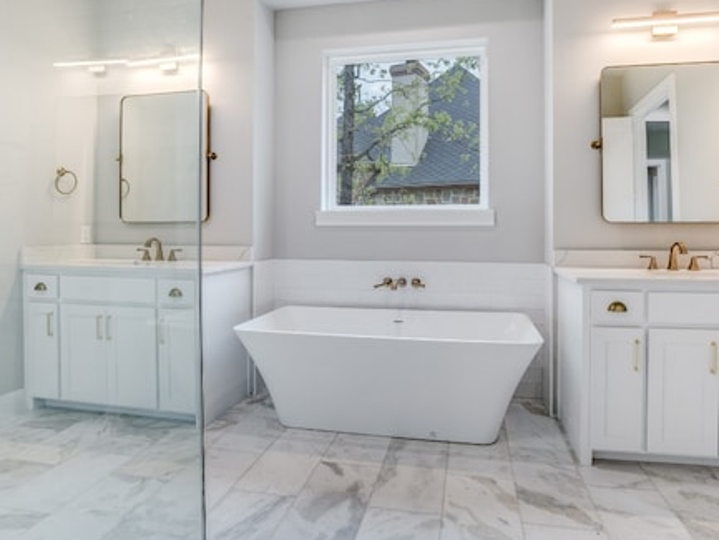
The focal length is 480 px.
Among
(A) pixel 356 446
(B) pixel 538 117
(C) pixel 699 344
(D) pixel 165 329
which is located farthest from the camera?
(B) pixel 538 117

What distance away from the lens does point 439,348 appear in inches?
92.4

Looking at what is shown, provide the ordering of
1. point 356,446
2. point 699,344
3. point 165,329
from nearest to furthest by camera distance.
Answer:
point 165,329, point 699,344, point 356,446

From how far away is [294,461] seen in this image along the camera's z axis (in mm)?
2406

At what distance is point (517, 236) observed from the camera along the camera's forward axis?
3110mm

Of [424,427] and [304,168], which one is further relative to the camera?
[304,168]

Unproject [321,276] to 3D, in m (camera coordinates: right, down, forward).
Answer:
(-0.26, 0.04, 3.41)

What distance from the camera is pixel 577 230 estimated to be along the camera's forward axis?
279cm

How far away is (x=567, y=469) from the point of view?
2257 mm

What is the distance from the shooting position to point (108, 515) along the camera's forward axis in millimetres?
1670

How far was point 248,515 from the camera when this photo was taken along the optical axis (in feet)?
6.48

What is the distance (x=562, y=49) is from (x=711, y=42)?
0.81 metres

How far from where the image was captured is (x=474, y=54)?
315 cm

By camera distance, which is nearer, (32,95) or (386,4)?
(32,95)

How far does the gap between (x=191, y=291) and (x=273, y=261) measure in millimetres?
1862

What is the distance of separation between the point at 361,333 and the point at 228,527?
56.4 inches

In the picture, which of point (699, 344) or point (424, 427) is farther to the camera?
point (424, 427)

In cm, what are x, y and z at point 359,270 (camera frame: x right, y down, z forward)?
(1, -1, 334)

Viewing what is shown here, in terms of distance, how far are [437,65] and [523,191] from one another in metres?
1.08

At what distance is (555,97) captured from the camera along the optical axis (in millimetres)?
2755

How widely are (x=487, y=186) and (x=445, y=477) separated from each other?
1837mm

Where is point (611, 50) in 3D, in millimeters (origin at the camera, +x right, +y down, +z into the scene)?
(1482, -1286, 2662)

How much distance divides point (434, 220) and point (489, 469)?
5.16 ft
